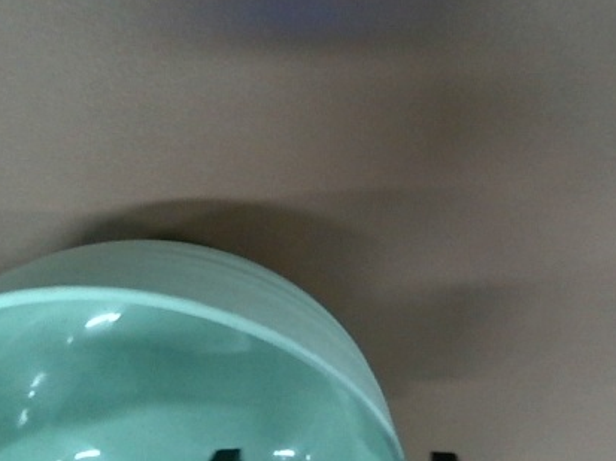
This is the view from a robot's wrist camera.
Question: Find a bowl. Give the pixel, then the depth in millimetres.
Answer: [143, 442], 199 millimeters

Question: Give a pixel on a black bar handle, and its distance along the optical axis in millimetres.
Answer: There isn't a black bar handle in this view.

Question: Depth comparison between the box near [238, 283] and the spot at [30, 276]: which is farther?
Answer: No box in view, so I can't say.

